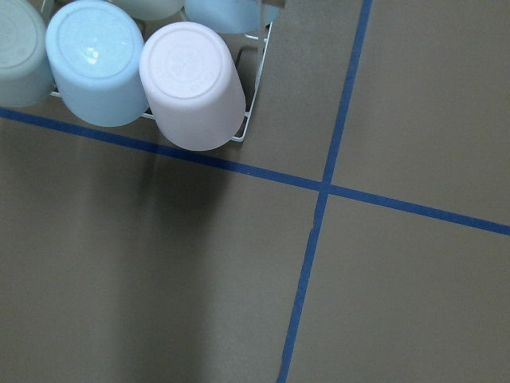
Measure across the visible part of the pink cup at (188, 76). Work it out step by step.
Actual span: about 9.9 cm
Endpoints: (170, 24), (214, 148)
Apparent span = sqrt((214 - 170)^2 + (148 - 24)^2) = 132 px
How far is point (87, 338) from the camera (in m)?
0.37
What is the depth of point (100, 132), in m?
0.38
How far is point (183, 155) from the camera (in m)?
0.38
